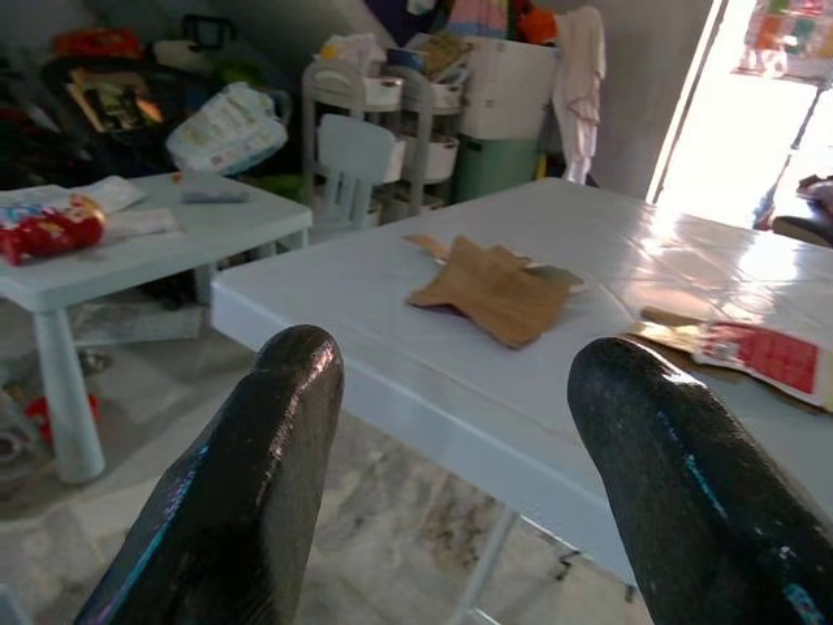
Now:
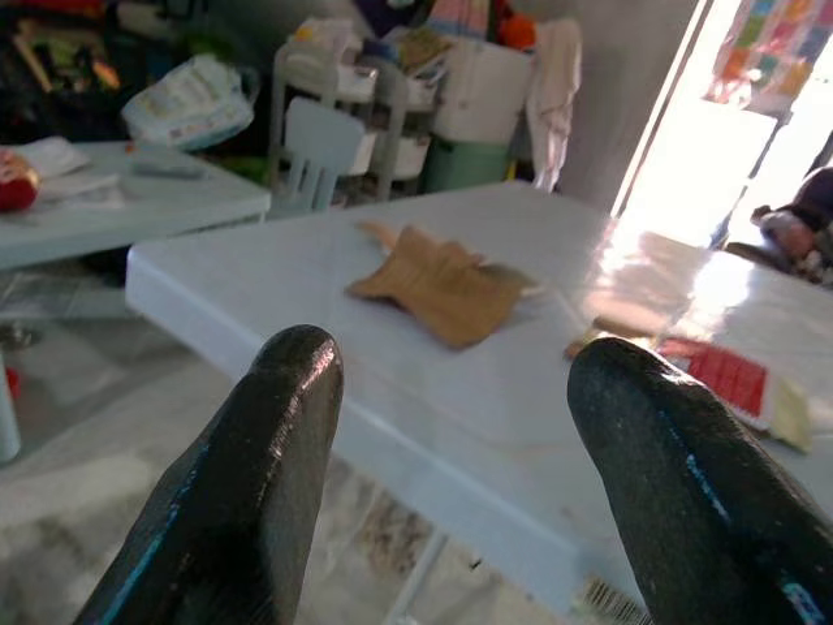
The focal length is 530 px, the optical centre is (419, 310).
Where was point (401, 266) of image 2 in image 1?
[455, 274]
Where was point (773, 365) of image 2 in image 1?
[825, 343]
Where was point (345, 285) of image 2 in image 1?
[406, 296]
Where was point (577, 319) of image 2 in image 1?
[625, 311]
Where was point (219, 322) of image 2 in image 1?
hidden
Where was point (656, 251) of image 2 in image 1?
[697, 236]
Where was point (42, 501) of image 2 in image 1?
[129, 513]
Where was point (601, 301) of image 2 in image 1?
[647, 291]
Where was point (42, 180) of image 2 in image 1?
[107, 216]
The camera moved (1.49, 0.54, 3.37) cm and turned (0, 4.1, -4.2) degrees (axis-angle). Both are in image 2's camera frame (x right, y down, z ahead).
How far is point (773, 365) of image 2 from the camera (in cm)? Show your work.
Same point in image 1: (825, 343)
Lens distortion: small
Without the rotation = (825, 343) rotated by (0, -4.1, 4.2) degrees = (765, 368)
Disparity in x = 765 − 773 = -8 px, too small to triangulate
Depth ≈ 48.5 cm
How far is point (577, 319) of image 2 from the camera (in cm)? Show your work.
Same point in image 1: (625, 311)
Lens distortion: small
Without the rotation = (625, 311) rotated by (0, -4.1, 4.2) degrees = (582, 324)
Disparity in x = 582 − 577 = 5 px, too small to triangulate
Depth ≈ 46.6 cm
